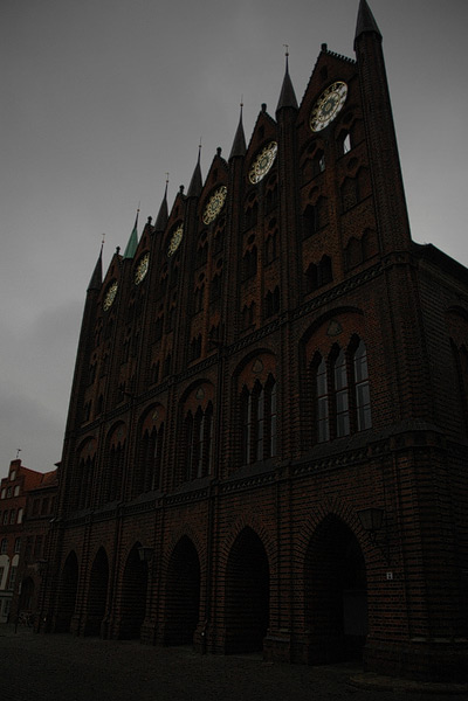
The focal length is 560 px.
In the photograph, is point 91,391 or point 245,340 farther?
point 91,391

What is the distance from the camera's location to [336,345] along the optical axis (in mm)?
18797

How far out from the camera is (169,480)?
82.5 feet

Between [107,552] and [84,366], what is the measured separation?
48.6 ft

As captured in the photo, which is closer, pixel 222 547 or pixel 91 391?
pixel 222 547

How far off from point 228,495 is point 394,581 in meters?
8.27

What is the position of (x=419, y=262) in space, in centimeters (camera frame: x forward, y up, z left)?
(1725, 270, -567)

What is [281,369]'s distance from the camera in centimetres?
2020

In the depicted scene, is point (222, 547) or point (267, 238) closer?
point (222, 547)

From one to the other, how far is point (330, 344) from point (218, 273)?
33.0 ft

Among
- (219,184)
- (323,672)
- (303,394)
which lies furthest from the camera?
(219,184)

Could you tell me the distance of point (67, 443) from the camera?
123 ft

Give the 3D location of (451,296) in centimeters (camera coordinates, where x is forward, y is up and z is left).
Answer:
(1808, 174, -696)

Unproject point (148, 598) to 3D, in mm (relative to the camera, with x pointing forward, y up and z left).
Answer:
(23875, -10526, 3641)

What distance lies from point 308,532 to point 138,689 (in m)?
6.63

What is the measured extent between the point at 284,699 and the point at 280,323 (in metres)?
12.6

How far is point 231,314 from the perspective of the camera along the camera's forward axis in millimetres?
24391

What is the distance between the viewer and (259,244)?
24578 millimetres

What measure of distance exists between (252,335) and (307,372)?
3747 mm

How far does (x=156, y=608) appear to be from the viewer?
76.0ft

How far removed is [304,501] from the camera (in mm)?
17312

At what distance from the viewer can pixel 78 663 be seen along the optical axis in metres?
17.0

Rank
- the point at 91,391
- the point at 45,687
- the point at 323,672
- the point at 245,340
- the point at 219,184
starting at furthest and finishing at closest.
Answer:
the point at 91,391
the point at 219,184
the point at 245,340
the point at 323,672
the point at 45,687
